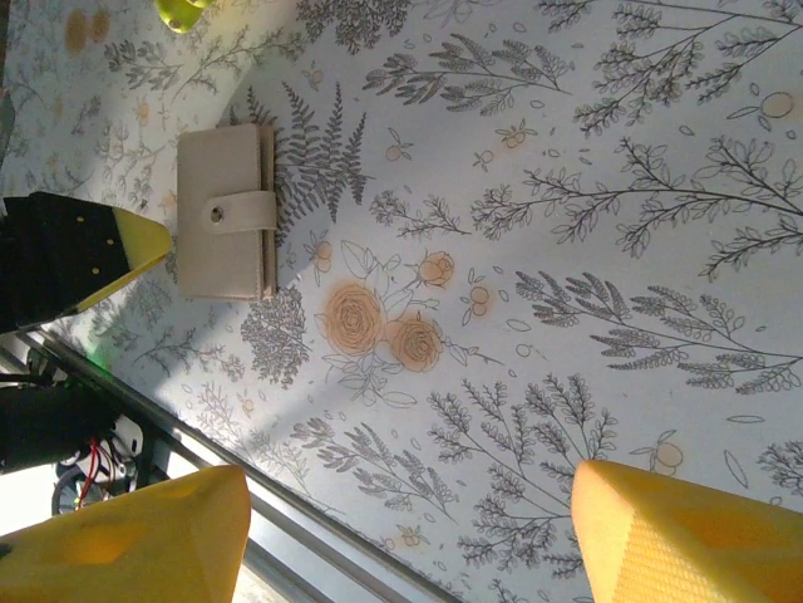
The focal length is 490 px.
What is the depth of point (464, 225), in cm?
23.3
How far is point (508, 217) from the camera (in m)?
0.22
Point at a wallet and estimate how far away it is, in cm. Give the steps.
Pixel: (227, 200)
Opposite edges: (225, 127), (225, 298)
Span in pixels = 298 − 127 = 171 px
Actual span ≈ 10.5 cm
Distance = focal length × actual span ÷ span in pixels = 490 × 10.5 ÷ 171 = 30.1 cm
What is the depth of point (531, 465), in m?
0.22
